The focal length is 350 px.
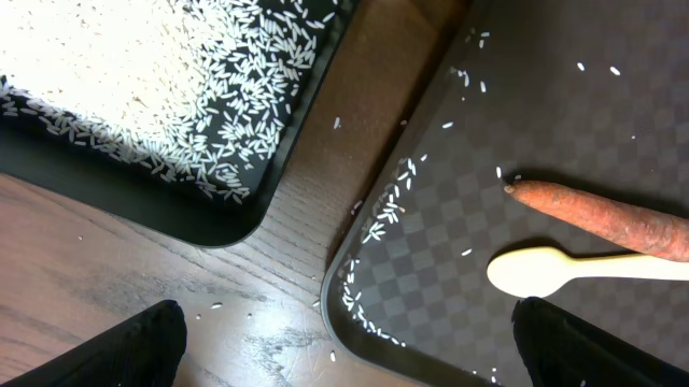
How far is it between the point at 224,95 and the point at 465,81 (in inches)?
5.05

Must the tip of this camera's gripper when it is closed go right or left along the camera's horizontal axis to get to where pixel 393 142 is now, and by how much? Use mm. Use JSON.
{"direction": "right", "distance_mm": 26}

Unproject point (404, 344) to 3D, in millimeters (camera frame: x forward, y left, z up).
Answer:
(223, -36, -96)

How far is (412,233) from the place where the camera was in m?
0.206

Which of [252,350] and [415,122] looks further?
[252,350]

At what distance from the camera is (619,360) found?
6.1cm

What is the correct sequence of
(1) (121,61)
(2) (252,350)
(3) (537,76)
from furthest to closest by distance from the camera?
1. (2) (252,350)
2. (3) (537,76)
3. (1) (121,61)

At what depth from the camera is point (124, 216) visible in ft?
0.556

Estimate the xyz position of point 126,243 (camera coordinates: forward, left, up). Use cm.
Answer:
(19.5, 12.4, -2.8)

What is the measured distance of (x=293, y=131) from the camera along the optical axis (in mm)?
188

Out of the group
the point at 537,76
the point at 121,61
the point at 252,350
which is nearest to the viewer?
the point at 121,61

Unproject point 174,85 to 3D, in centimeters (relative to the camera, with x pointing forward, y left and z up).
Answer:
(17.6, 8.8, 5.5)

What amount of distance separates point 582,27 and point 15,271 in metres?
0.341

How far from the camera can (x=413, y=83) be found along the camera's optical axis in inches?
7.44

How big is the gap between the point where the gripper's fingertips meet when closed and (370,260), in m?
0.113

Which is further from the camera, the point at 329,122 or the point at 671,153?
the point at 671,153

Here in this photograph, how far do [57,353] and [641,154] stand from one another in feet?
1.213

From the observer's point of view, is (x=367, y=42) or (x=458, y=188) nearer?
(x=367, y=42)

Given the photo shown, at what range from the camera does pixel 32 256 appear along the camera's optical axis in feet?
0.630

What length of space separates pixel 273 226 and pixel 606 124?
0.202 metres

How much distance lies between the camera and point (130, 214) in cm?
17.1

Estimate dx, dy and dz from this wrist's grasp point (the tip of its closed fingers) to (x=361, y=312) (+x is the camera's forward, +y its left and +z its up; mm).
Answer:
(119, -9, -39)

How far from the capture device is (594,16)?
18.8 centimetres

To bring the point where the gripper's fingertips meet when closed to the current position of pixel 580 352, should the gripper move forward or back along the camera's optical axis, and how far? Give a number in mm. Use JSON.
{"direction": "back", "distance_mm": 28}

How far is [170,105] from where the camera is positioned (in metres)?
0.178

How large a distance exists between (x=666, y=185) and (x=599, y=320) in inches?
3.82

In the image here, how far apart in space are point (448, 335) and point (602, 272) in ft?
0.353
